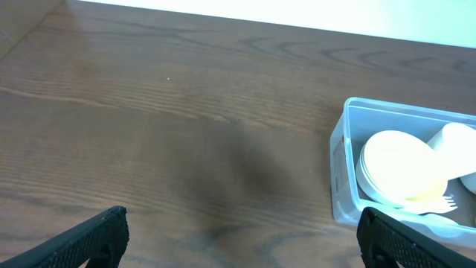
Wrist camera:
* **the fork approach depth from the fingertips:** 195 millimetres.
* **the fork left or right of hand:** Right.
